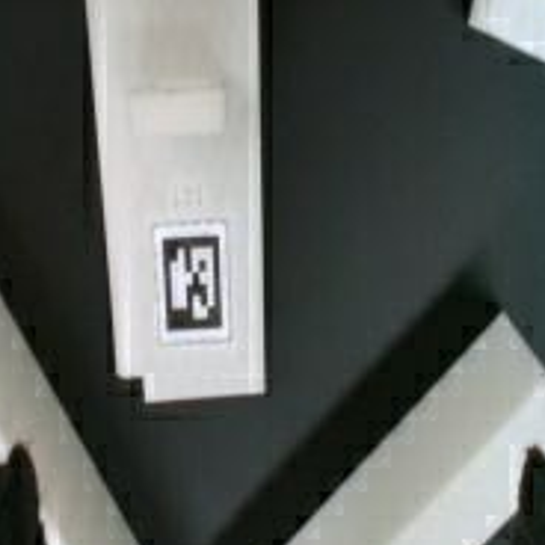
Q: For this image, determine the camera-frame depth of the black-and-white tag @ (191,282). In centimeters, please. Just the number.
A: 16.1
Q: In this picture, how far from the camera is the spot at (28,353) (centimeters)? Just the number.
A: 17.4
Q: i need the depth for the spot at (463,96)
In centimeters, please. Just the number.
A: 17.0
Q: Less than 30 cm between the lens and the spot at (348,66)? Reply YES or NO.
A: YES.
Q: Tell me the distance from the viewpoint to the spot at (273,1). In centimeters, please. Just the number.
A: 15.8
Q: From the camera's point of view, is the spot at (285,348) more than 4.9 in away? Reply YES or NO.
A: YES.
